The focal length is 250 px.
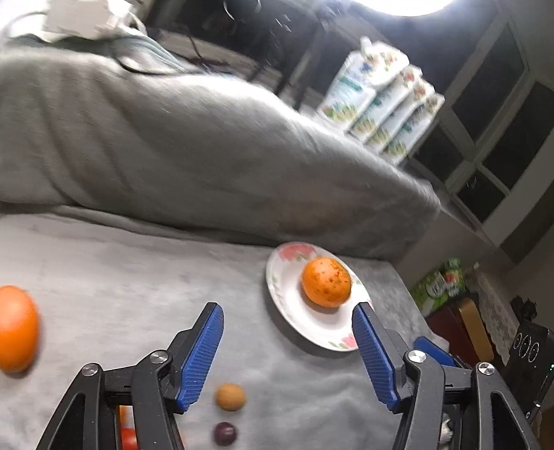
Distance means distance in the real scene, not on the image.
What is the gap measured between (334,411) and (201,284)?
8.59 inches

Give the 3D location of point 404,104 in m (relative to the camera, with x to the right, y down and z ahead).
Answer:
(0.291, -0.285, 0.484)

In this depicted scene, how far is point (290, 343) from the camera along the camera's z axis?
0.281m

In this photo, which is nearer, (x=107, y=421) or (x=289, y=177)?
(x=107, y=421)

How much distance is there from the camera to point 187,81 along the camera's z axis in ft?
0.697

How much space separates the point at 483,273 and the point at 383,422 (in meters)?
1.138

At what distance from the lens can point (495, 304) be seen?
2.713 ft

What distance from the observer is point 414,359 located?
0.068m

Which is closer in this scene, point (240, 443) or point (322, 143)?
point (240, 443)

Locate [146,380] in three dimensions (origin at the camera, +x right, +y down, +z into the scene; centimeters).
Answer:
(-4.1, 4.7, 5.9)

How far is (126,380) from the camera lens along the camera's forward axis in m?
0.062

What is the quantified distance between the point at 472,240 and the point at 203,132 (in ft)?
3.029

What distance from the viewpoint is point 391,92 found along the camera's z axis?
0.461 m

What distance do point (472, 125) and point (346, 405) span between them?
1978 mm

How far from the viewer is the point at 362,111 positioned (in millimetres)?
499

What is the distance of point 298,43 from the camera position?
31.1 centimetres

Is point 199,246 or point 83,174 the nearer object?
point 83,174

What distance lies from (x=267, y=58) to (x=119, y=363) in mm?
421

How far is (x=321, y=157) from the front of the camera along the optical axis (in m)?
0.306

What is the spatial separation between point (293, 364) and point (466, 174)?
2136mm

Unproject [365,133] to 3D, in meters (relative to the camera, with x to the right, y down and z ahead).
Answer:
(0.196, -0.209, 0.520)

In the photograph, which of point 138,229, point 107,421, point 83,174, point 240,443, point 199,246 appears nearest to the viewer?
point 107,421

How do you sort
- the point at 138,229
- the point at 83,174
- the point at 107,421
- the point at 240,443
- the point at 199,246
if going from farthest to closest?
the point at 199,246, the point at 138,229, the point at 83,174, the point at 240,443, the point at 107,421
